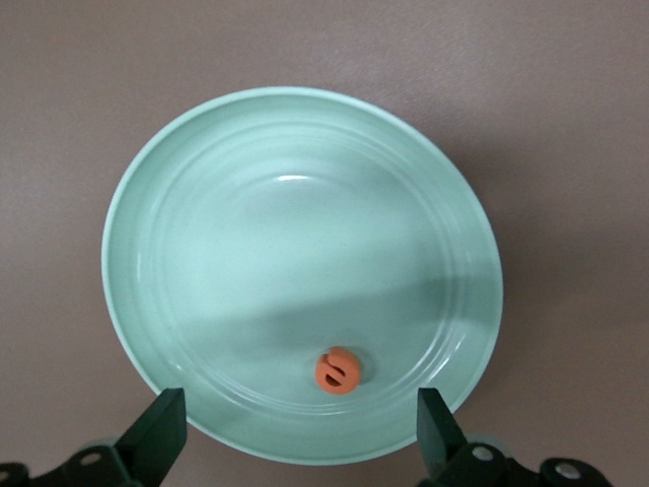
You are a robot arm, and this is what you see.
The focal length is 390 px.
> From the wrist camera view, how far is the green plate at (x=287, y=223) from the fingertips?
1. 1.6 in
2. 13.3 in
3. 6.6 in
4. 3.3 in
4
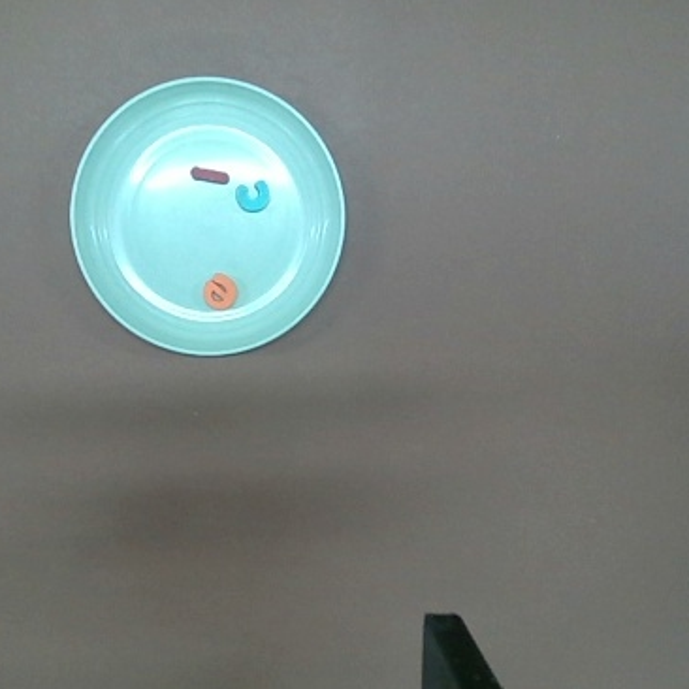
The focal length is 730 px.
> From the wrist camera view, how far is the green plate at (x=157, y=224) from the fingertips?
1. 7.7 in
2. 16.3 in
2
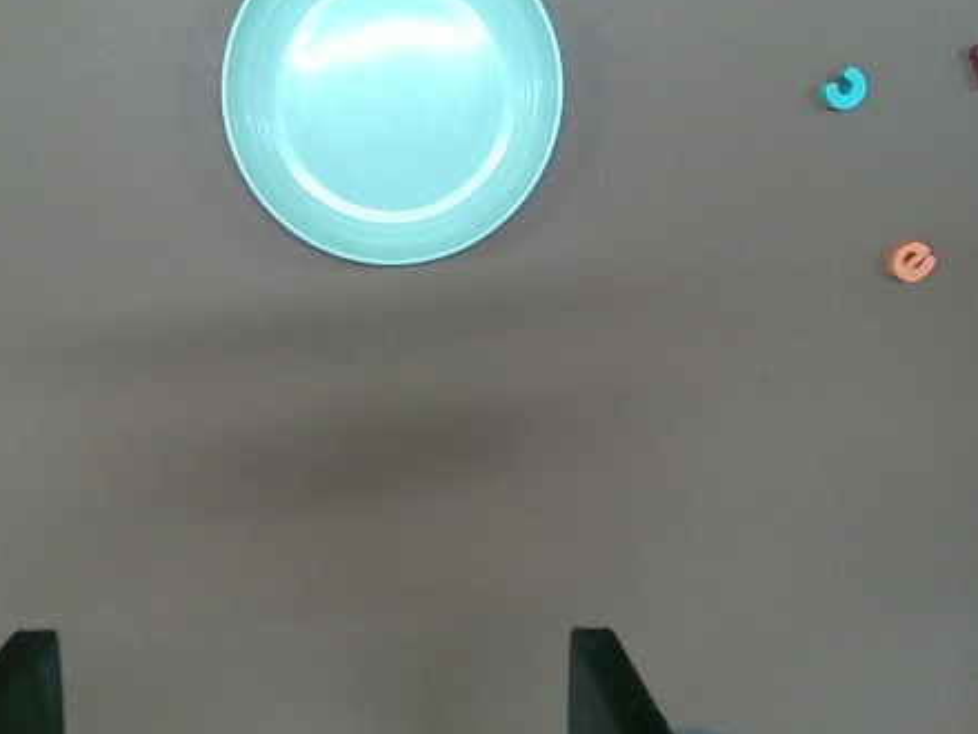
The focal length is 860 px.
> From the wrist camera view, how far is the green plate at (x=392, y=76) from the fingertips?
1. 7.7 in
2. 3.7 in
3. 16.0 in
3
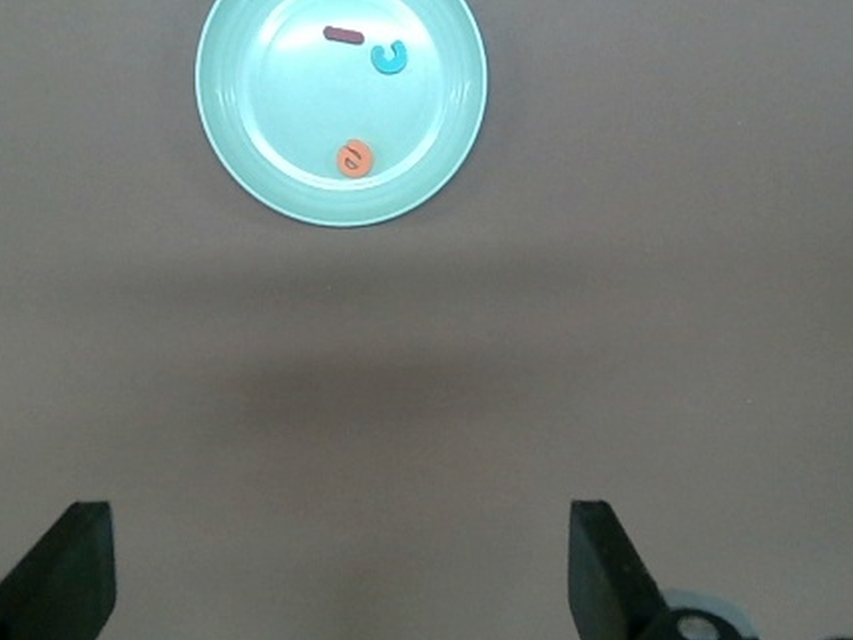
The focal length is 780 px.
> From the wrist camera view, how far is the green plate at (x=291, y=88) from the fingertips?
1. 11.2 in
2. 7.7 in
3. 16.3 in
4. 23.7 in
3
